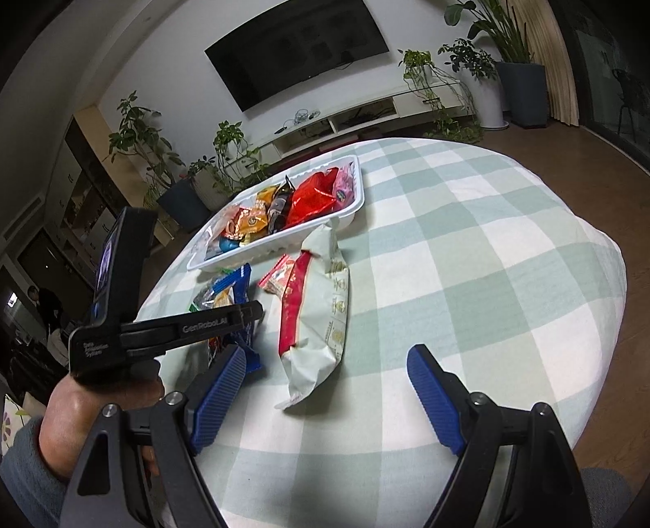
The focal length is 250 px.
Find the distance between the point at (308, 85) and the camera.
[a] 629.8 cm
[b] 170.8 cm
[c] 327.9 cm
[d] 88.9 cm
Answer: [b] 170.8 cm
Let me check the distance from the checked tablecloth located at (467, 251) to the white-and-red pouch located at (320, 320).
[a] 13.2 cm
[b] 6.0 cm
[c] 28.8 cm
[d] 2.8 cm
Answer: [a] 13.2 cm
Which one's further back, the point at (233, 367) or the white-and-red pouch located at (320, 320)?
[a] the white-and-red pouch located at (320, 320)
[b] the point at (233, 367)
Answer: [a] the white-and-red pouch located at (320, 320)
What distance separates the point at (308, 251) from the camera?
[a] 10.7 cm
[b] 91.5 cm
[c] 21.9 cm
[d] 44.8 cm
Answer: [c] 21.9 cm
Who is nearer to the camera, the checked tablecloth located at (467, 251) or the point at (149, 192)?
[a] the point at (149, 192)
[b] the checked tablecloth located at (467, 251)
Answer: [b] the checked tablecloth located at (467, 251)
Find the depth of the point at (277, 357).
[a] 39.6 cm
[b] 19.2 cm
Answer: [b] 19.2 cm
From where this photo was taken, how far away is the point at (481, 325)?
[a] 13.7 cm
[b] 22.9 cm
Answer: [a] 13.7 cm
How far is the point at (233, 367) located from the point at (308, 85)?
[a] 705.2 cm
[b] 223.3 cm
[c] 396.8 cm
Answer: [b] 223.3 cm
